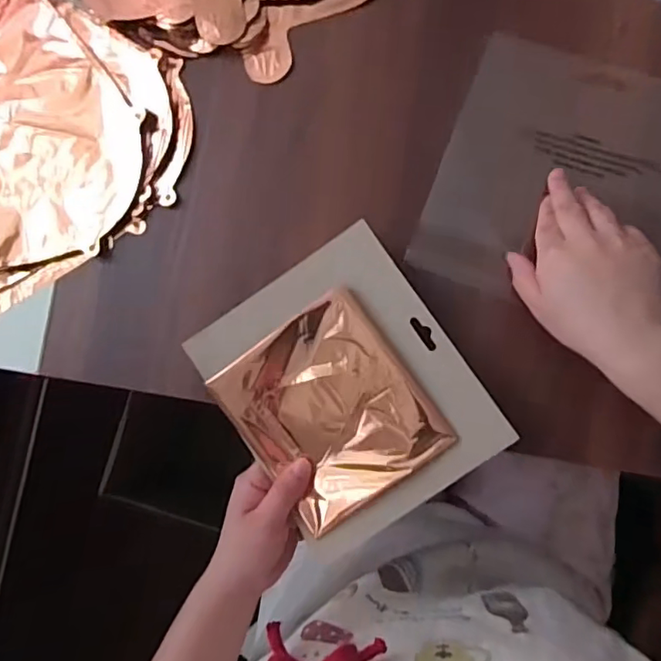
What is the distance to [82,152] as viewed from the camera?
0.471 metres

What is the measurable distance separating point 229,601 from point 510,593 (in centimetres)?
19.7

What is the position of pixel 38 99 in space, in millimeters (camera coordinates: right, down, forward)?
(-240, -190, 476)

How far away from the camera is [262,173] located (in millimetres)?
449

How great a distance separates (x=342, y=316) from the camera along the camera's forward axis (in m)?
0.406

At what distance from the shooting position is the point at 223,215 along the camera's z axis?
45.1 cm

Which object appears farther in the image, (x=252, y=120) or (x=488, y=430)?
(x=252, y=120)

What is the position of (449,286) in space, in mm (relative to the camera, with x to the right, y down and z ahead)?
(88, -33, 410)

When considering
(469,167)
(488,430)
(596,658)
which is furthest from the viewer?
(469,167)

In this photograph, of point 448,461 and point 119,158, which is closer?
point 448,461

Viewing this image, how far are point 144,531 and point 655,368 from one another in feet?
4.501

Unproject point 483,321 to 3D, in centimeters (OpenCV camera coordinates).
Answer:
(11.2, -0.7, 40.5)

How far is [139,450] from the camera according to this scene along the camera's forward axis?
94.3 cm

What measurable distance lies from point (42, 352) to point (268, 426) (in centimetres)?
20.3

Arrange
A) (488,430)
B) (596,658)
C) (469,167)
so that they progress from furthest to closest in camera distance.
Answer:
1. (469,167)
2. (488,430)
3. (596,658)

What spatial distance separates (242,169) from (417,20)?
0.598 feet

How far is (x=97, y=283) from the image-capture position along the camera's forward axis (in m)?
0.467

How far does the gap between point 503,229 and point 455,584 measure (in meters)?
0.279

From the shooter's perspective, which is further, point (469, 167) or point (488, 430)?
point (469, 167)

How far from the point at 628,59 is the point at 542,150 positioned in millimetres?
94

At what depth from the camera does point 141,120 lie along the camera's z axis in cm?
46.2

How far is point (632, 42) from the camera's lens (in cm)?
41.8

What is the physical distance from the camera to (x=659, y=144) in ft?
1.332
